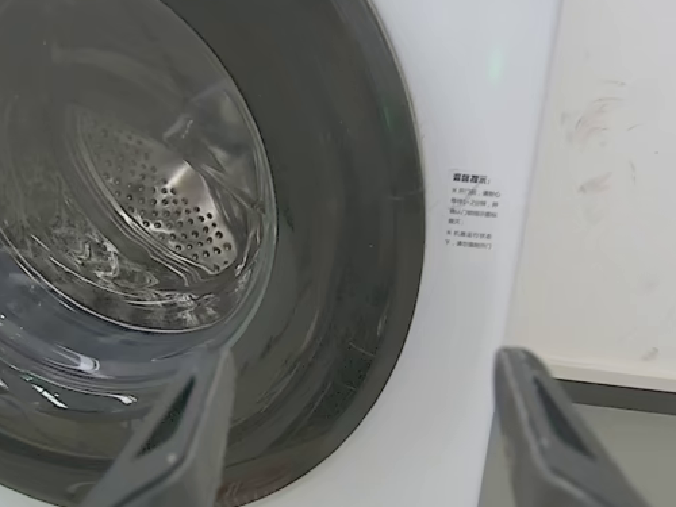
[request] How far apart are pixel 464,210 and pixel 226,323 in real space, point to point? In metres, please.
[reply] I get 0.207 meters.
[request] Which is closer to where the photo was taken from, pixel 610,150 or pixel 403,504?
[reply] That would be pixel 403,504.
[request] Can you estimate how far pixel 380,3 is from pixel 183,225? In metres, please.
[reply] Looks like 0.229 meters.
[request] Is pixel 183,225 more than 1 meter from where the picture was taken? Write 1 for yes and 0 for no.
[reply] 0
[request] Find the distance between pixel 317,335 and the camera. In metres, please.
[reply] The depth is 0.428 meters.
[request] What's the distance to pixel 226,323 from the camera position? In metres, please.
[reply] Roughly 0.513 meters from the viewpoint.
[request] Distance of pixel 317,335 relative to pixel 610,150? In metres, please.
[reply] About 0.686 meters, straight-line.
